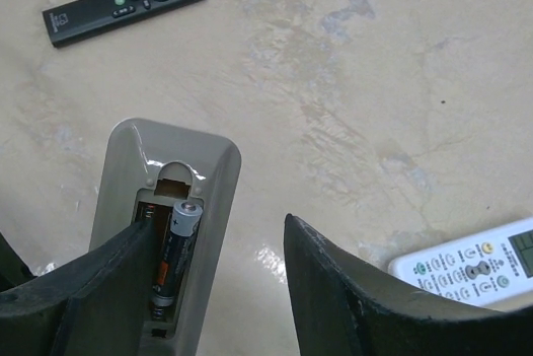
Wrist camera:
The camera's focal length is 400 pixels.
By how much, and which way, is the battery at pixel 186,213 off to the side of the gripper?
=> Best guess: 0.9 cm to the left.
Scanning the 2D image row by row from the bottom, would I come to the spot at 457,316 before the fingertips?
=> Yes.
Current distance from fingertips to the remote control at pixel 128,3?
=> Distance is 29.0 cm.
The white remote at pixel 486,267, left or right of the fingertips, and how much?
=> 19.6 cm to the right or so.
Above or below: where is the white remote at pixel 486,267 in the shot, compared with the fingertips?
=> In the shot, the white remote at pixel 486,267 is below the fingertips.
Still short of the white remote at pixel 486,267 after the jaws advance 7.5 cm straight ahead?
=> No.
